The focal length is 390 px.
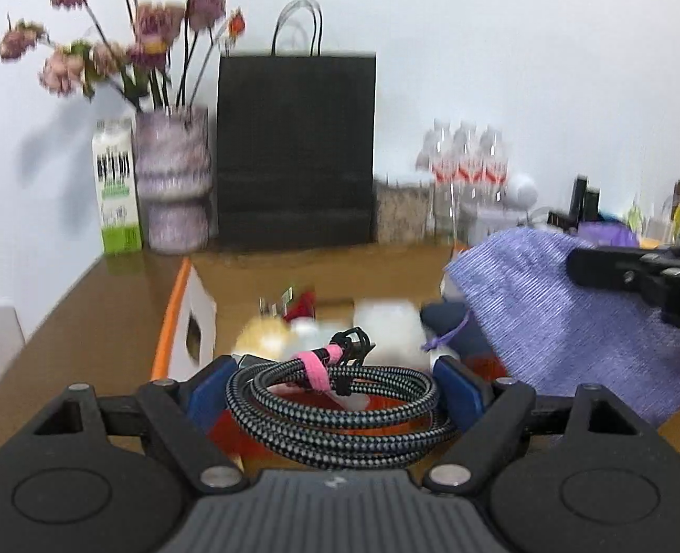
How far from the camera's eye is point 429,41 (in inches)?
25.47

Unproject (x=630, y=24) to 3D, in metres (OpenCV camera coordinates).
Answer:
(0.782, -0.665, 0.661)

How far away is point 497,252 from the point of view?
7.64 inches

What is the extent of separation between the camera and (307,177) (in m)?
0.61

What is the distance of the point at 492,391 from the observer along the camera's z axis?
0.11 metres

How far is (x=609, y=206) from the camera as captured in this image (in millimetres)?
866

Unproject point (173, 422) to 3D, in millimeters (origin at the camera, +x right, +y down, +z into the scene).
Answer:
(-37, 32, 77)

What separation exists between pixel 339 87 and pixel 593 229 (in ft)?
1.67

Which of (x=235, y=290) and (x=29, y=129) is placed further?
(x=29, y=129)

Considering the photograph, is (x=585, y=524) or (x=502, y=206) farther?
(x=502, y=206)

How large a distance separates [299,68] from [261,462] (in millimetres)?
542

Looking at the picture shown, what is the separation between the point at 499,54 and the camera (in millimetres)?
673

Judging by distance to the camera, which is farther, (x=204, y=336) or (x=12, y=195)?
(x=12, y=195)

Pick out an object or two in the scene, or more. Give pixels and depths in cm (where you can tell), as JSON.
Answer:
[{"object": "red-orange cardboard box", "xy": [186, 319], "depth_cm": 32.7}, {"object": "coiled black-and-white braided cable", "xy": [340, 413]}]

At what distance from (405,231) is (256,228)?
0.844 feet

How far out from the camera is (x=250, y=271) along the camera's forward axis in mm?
430

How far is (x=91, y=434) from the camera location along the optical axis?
67mm

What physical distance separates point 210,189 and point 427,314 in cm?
42.6
